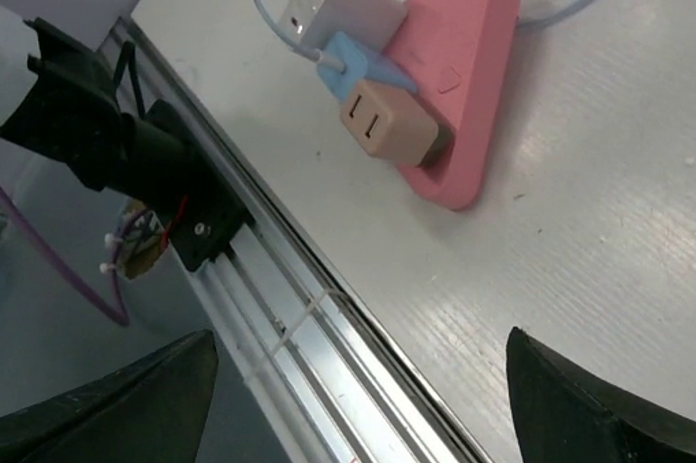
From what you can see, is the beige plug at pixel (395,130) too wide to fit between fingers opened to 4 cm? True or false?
true
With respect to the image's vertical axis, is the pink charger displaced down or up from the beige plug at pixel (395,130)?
up
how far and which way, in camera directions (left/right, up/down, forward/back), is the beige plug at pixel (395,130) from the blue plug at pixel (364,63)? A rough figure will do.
2 cm right, 4 cm down, 2 cm back
